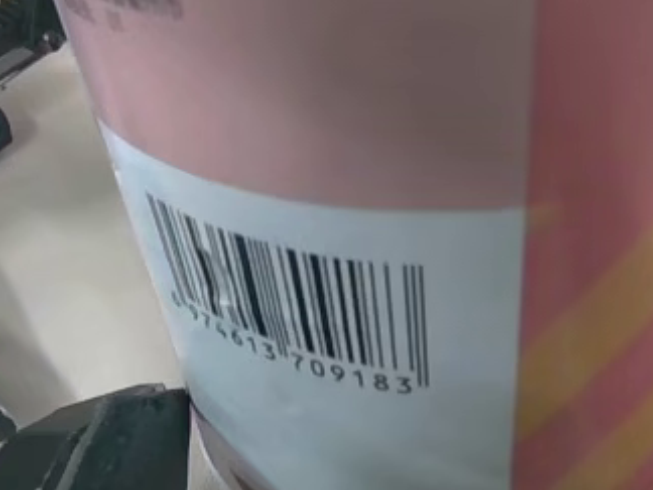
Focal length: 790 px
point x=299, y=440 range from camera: 0.07 metres
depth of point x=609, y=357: 0.06 metres
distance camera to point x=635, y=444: 0.07 metres
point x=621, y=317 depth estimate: 0.06 metres
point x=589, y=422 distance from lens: 0.07 metres
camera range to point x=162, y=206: 0.07 metres
